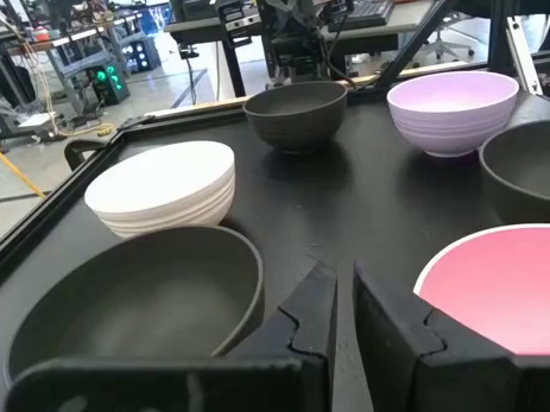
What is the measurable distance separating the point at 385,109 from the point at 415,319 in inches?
24.60

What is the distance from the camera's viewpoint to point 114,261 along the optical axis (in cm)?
29.6

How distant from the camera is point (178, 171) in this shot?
452 mm

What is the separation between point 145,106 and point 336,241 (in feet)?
14.566

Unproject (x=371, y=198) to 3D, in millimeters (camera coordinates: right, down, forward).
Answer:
(107, -8, 418)

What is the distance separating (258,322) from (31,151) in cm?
423.4

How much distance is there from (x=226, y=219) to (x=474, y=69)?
1.923ft

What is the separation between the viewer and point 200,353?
273 mm

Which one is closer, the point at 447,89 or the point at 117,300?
the point at 117,300

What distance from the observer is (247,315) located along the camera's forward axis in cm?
20.7

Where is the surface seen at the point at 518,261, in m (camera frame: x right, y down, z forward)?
(0.150, 0.034, 0.223)

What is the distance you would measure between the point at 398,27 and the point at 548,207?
34.71 inches

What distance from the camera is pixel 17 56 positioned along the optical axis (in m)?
4.142

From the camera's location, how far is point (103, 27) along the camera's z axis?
4.833 metres

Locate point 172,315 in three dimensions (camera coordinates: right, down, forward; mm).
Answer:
(-79, 86, 308)

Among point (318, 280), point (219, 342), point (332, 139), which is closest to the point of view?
point (318, 280)

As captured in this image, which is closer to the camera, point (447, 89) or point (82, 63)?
point (447, 89)

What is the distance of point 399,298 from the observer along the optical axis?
77 millimetres

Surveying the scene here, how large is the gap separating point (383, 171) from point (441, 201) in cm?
9.4

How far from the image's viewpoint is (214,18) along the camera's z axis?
3.927 ft

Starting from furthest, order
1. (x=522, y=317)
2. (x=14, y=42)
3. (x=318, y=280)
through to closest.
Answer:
(x=14, y=42) > (x=522, y=317) > (x=318, y=280)

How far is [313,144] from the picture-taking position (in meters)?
0.527

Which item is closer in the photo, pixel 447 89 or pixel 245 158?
pixel 447 89
